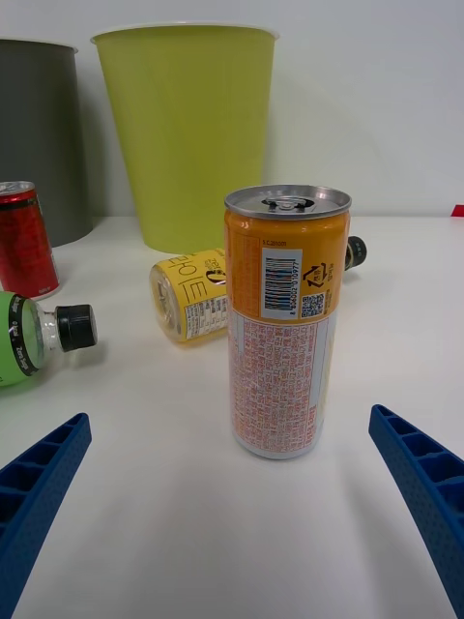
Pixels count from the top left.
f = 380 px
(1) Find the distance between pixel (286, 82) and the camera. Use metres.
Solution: 0.511 metres
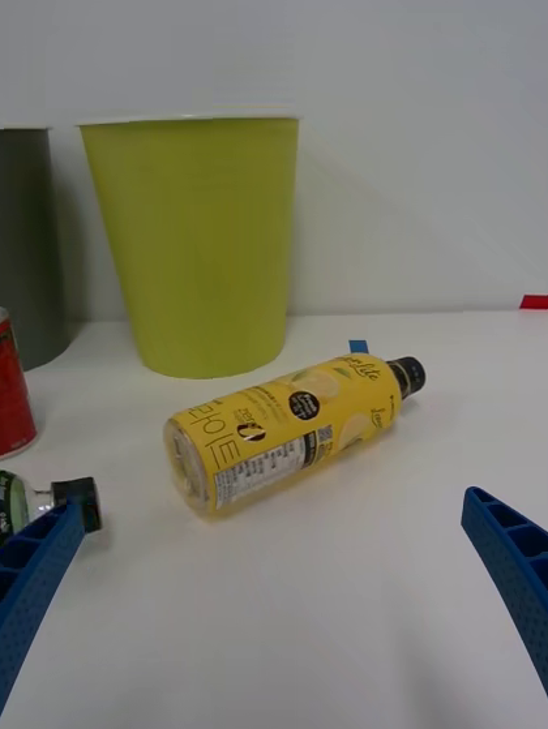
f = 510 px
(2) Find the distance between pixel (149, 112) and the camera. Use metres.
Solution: 0.539 metres
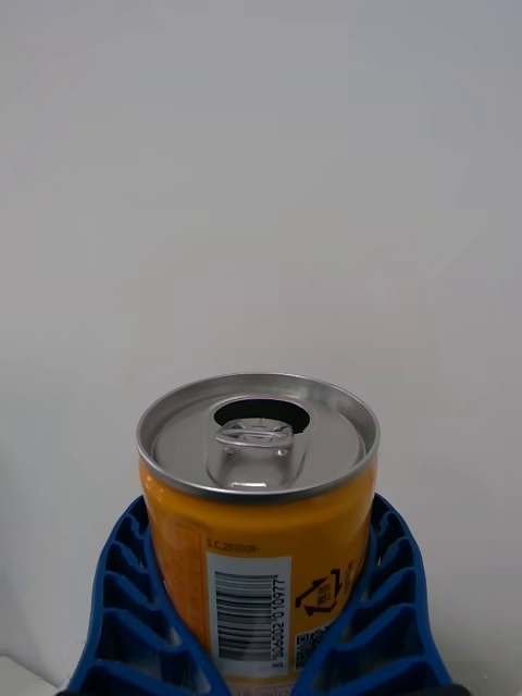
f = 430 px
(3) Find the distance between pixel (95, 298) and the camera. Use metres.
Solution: 0.390 metres
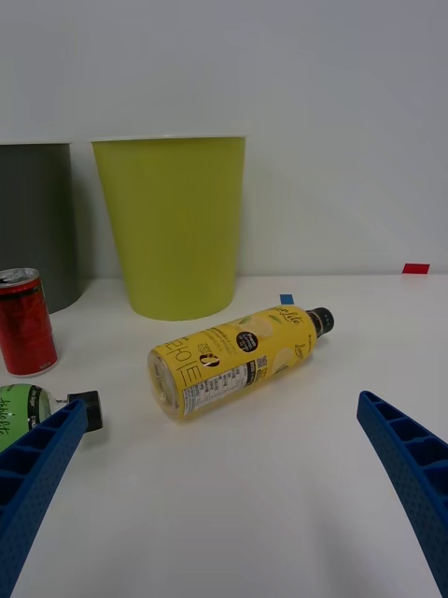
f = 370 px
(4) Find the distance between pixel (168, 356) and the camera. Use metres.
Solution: 0.299 metres
